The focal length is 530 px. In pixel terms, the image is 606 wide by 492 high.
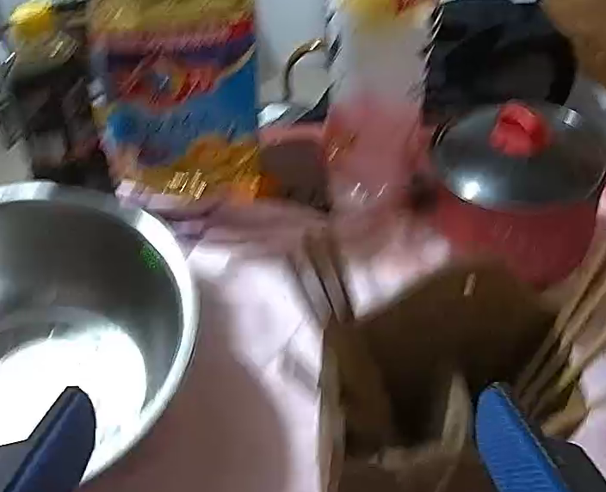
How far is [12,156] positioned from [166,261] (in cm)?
202.3

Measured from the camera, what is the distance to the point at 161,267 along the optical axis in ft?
1.273

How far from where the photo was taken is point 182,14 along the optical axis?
427 mm

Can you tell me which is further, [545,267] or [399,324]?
[545,267]

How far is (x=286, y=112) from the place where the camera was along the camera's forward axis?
1282mm

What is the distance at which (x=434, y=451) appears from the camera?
258 mm

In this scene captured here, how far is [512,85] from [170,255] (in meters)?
0.654

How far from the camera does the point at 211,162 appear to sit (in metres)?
0.527

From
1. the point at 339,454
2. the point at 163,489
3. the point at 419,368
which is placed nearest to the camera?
the point at 339,454

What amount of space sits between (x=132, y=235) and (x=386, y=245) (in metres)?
0.257

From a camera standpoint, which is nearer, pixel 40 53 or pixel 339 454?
pixel 339 454

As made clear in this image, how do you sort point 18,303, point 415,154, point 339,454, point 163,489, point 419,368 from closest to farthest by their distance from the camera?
point 339,454 → point 419,368 → point 163,489 → point 18,303 → point 415,154

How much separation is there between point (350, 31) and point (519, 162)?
0.609 ft

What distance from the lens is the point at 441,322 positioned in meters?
0.271

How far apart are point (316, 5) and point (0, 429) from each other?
2.429 metres

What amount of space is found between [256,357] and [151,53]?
0.283 meters

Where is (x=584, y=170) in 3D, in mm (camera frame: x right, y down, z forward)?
(240, -64, 405)

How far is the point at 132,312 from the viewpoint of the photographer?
1.391 feet

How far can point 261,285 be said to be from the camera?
1.640 ft

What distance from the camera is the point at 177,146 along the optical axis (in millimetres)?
505

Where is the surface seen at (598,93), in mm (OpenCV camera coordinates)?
(593, -305, 911)

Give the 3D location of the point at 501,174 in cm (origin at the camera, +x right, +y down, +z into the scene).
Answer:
(16.6, -6.0, 41.9)
